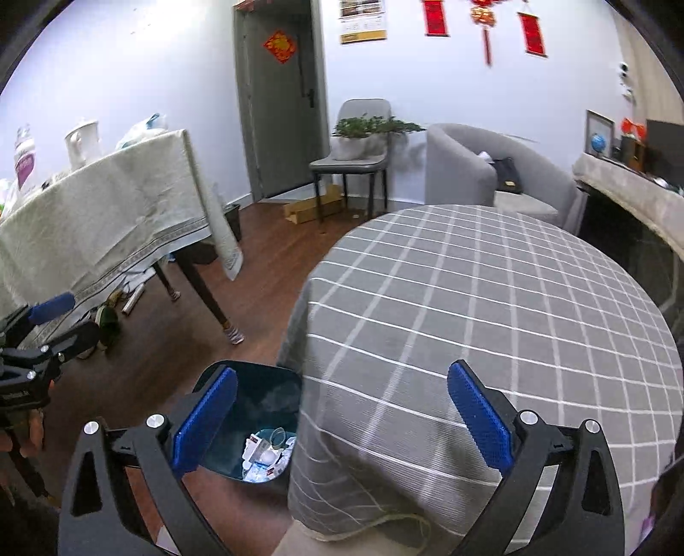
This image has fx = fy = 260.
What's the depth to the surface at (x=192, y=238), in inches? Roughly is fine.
Its depth is about 22 in.

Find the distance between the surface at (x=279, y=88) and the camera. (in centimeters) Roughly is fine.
About 194 cm.

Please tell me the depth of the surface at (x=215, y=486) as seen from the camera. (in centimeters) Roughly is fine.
Roughly 48 cm.

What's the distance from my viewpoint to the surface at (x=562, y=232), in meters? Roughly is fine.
It's about 0.33 m away.

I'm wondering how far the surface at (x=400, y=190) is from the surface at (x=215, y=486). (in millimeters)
approx 1849 mm

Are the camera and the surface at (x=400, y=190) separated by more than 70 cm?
yes

